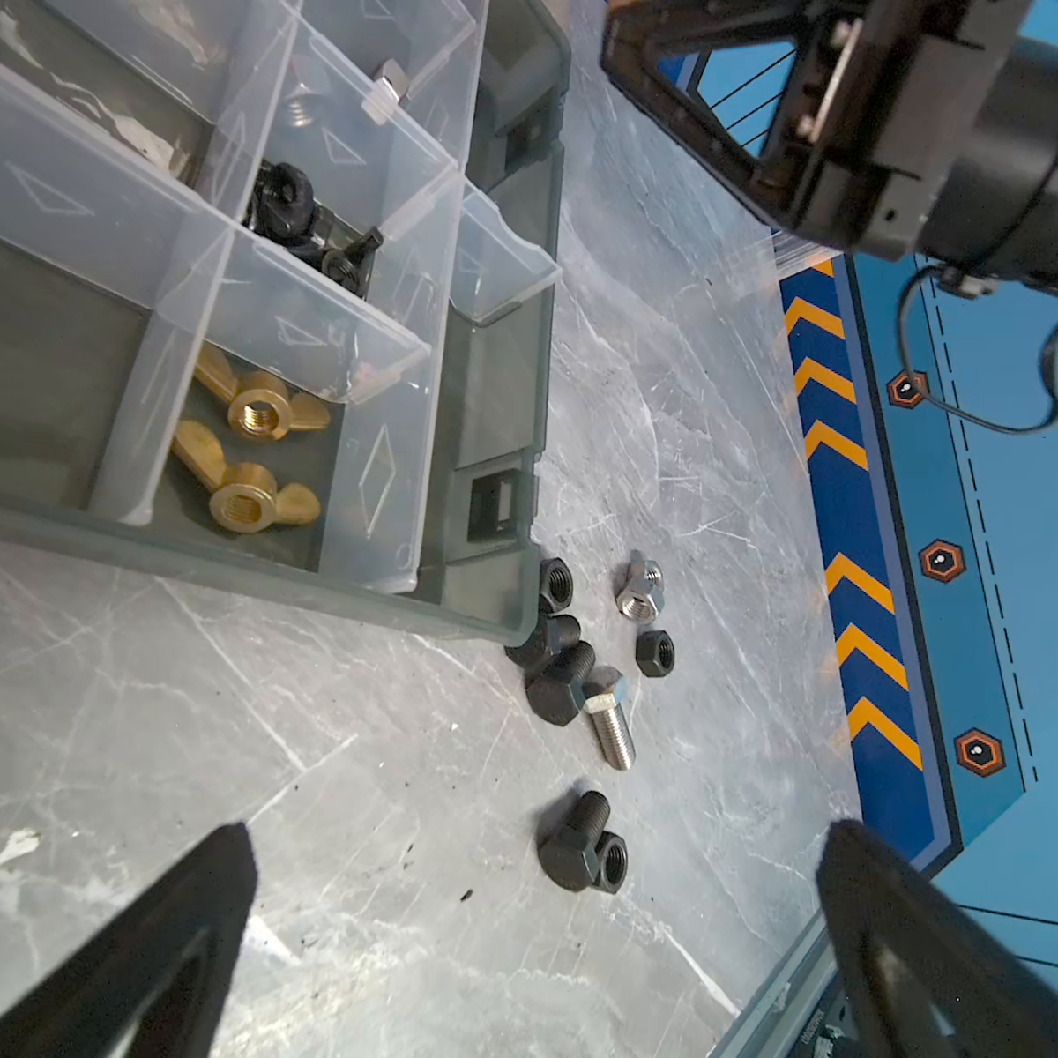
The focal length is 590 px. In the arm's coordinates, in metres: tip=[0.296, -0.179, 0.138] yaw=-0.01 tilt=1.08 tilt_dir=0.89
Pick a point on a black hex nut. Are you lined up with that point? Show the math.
Black hex nut: at (553, 637)
Where the gripper would land if lowered vertically: (205, 796)
Error right in the image ≈ 0.135 m
Error up in the image ≈ 0.052 m
Image right, in the arm's axes = (cos(yaw), sin(yaw)) = (cos(-0.01), sin(-0.01)) = (1.000, -0.010)
Image up, in the arm's axes = (-sin(yaw), cos(yaw)) = (0.010, 1.000)
Move = error right × image right + error up × image up = 0.135 × (1.000, -0.010) + 0.052 × (0.010, 1.000) = (0.136, 0.051) m
Goal = tip + move = (0.296, -0.179) + (0.136, 0.051) = (0.432, -0.128) m
Distance to move = √(0.136² + 0.051²) = 0.145 m
Lined up (within 0.02 m)? 0.145 ≥ 0.02, so no
